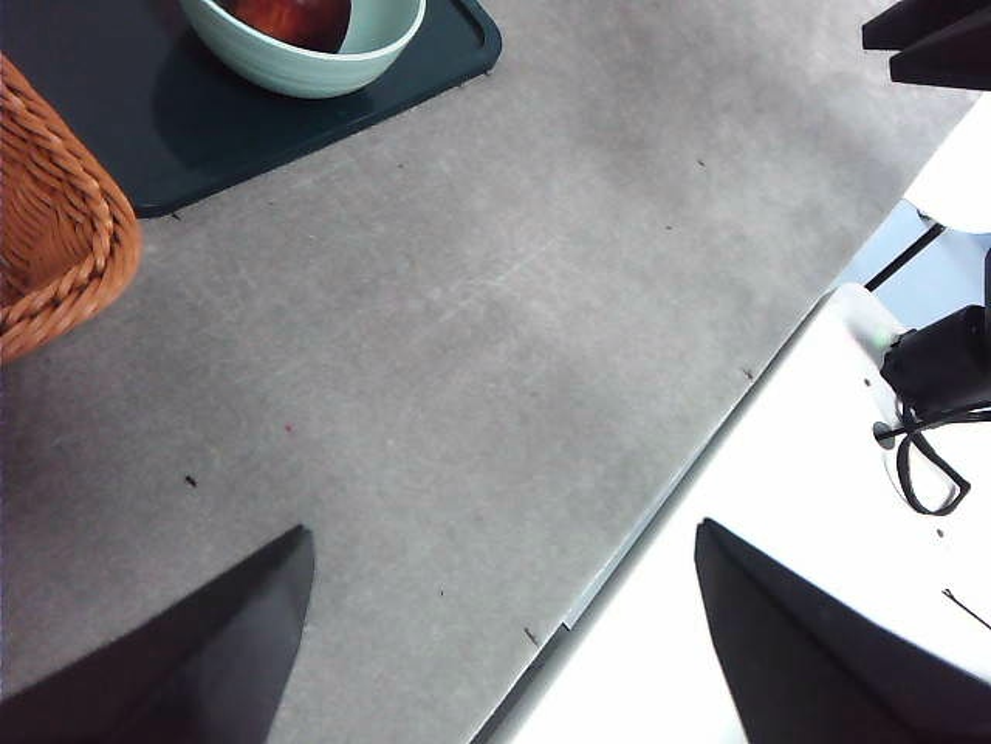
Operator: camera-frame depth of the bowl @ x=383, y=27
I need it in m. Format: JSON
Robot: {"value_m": 0.373}
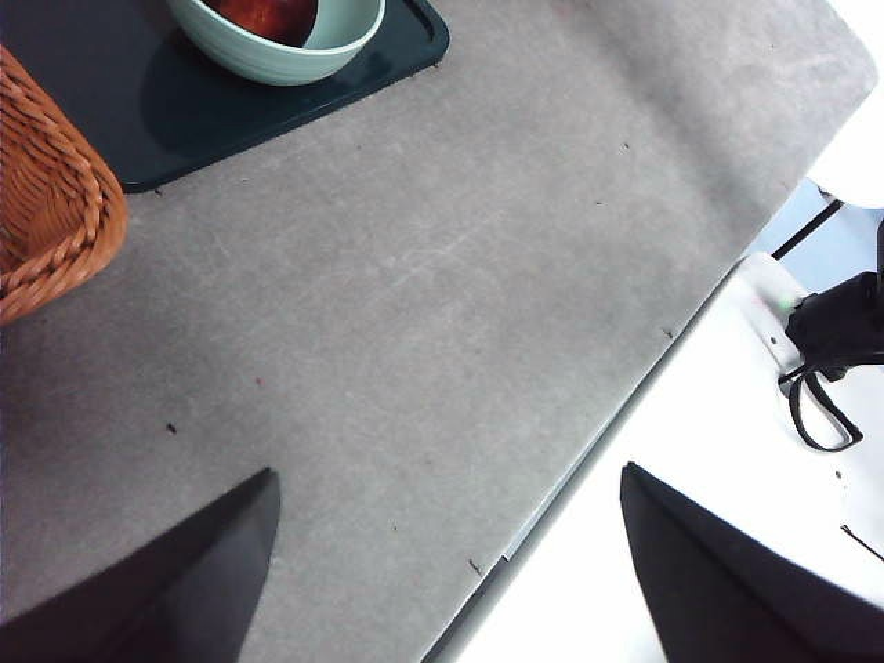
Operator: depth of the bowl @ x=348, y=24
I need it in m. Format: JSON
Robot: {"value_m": 0.370}
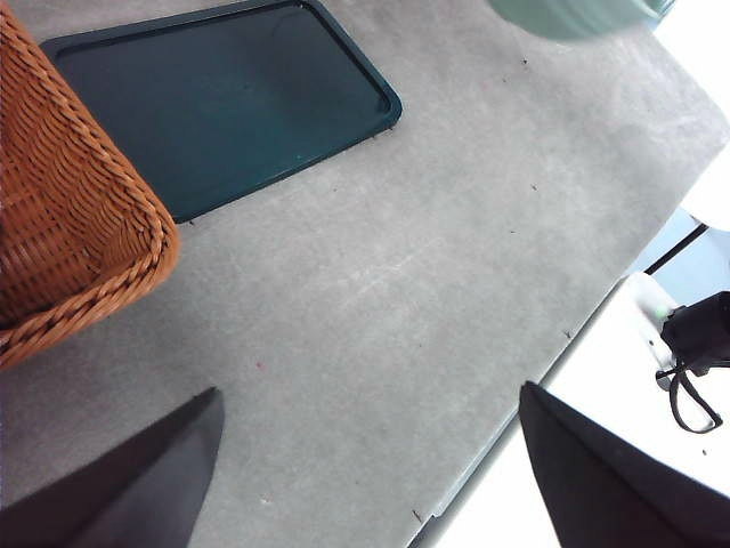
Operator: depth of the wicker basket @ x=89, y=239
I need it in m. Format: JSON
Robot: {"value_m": 0.309}
